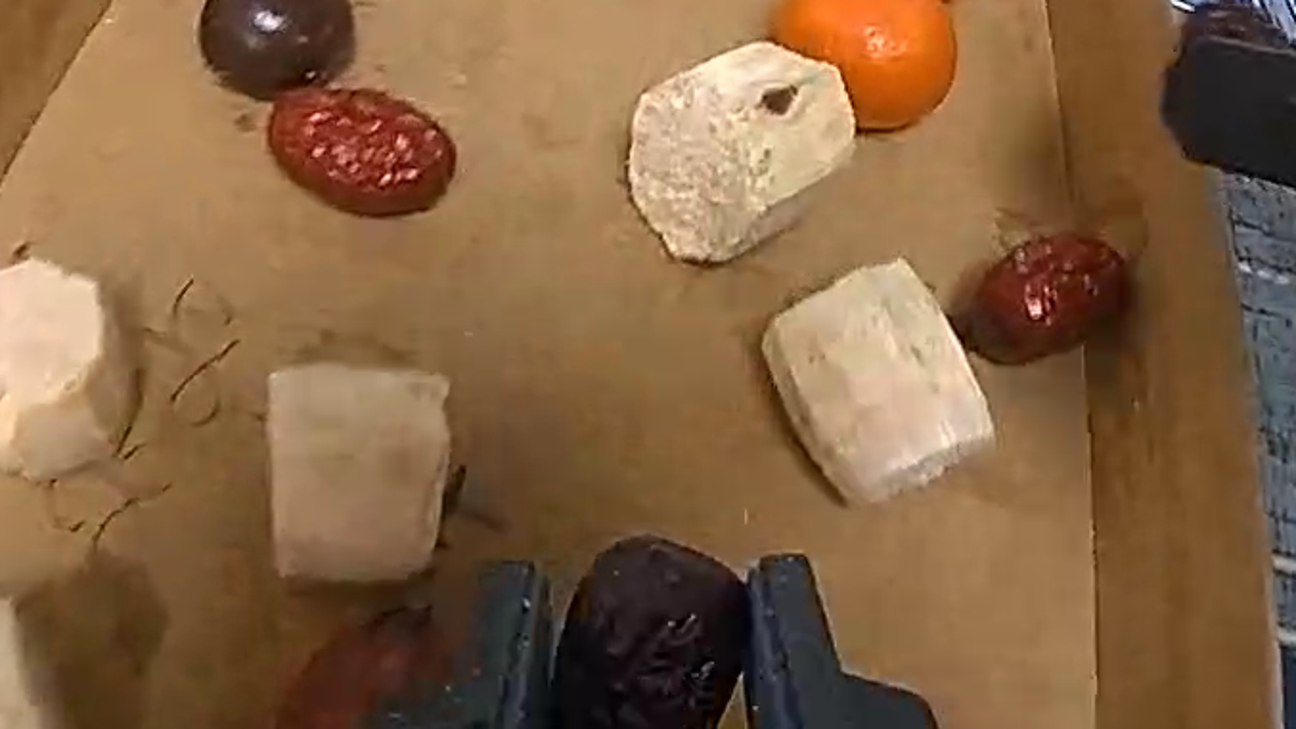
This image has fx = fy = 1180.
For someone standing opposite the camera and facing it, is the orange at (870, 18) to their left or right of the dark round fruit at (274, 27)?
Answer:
left
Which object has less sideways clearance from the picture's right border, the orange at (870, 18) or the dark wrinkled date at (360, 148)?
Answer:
the orange
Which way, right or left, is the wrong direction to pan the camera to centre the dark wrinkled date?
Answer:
right
